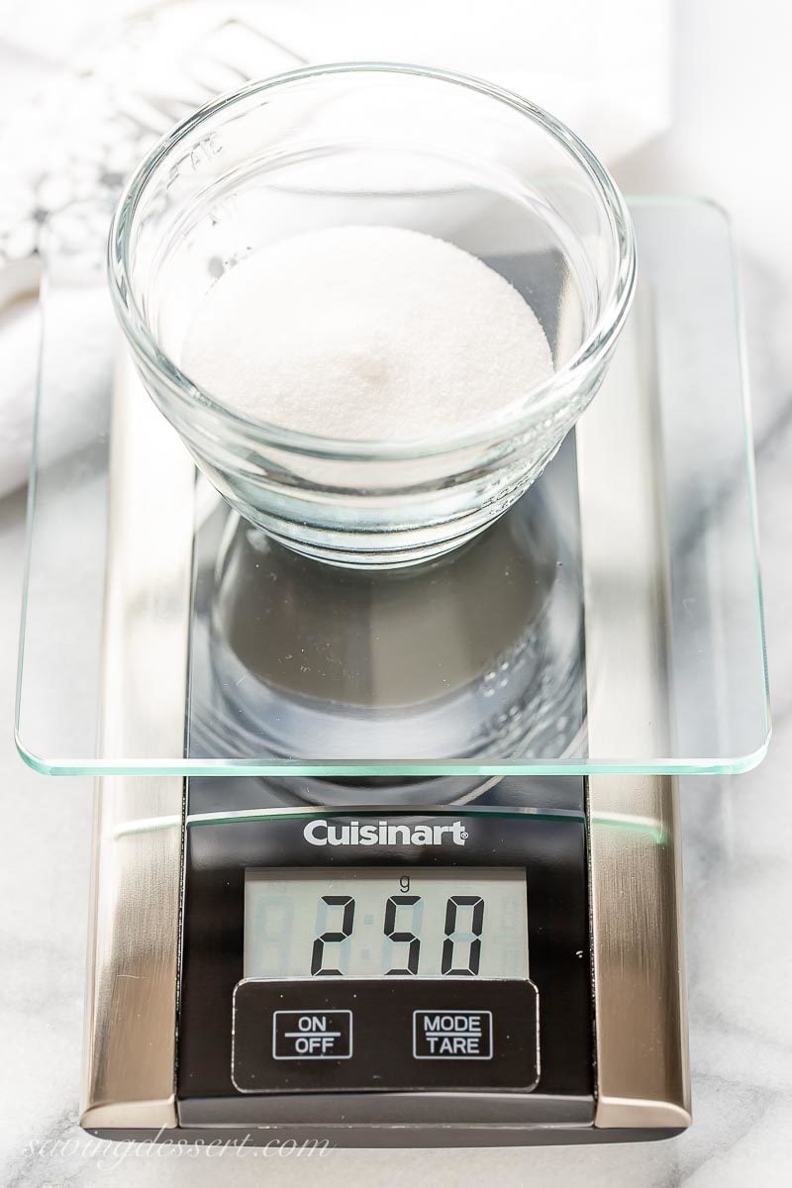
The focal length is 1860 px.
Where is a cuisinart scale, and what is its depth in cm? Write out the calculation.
Position in the image: (403, 755)
Edges: (210, 1134), (666, 200)
Size in the image = √((666 - 210)² + (1134 - 200)²) = 1039 px
Physical size ≈ 25.6 cm
Depth = focal length · physical size / size in the image = 1860 · 25.6 / 1039 = 45.8 cm
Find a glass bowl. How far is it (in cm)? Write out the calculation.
Position in the image: (387, 182)
Edges: (302, 71), (462, 542)
Size in the image = √((462 - 302)² + (542 - 71)²) = 497 px
Physical size ≈ 11.9 cm
Depth = focal length · physical size / size in the image = 1860 · 11.9 / 497 = 44.5 cm
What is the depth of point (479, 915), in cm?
45.3
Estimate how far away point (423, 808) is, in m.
0.459
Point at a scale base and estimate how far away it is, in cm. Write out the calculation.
Position in the image: (570, 908)
Edges: (90, 969), (679, 969)
Size in the image = 679 - 90 = 589 px
Physical size ≈ 14.2 cm
Depth = focal length · physical size / size in the image = 1860 · 14.2 / 589 = 44.8 cm
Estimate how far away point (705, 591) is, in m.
0.485
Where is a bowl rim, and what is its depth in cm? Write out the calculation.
Position in the image: (378, 446)
Edges: (111, 283), (635, 286)
Size in the image = √((635 - 111)² + (286 - 283)²) = 524 px
Physical size ≈ 11.0 cm
Depth = focal length · physical size / size in the image = 1860 · 11.0 / 524 = 39.0 cm
